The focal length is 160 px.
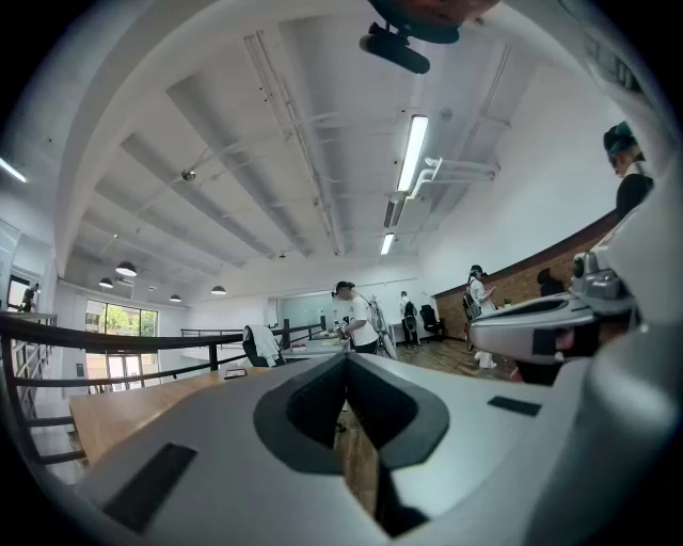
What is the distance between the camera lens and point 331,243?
4.901 m

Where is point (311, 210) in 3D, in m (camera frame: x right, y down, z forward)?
(-0.735, -1.489, 3.632)

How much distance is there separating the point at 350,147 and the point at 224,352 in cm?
771.7

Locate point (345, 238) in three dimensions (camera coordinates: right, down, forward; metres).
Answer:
(0.099, -1.060, 4.808)

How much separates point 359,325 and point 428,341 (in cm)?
394.1

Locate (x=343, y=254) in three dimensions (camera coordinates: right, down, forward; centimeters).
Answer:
(4.1, -68.9, 584.2)

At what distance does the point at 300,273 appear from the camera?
5979mm

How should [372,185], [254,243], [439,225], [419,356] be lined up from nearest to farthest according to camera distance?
[372,185] < [419,356] < [439,225] < [254,243]

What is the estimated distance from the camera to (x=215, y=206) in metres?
3.066

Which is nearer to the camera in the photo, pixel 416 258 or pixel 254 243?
pixel 254 243

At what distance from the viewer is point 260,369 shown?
3.426 feet

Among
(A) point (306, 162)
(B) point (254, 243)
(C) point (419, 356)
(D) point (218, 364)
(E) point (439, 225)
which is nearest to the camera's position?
(D) point (218, 364)

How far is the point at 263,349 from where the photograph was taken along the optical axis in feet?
4.454

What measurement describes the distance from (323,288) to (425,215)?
13.177ft

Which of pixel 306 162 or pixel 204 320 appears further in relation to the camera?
pixel 204 320

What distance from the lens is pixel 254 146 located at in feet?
6.362

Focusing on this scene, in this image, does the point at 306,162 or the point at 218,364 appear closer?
the point at 218,364

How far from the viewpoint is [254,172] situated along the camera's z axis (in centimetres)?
242.0

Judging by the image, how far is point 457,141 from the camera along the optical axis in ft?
5.622

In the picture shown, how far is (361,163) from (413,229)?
2.452 meters

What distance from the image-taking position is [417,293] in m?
5.132

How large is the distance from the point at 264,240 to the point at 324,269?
2.357 m

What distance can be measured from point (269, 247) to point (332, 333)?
3.738m
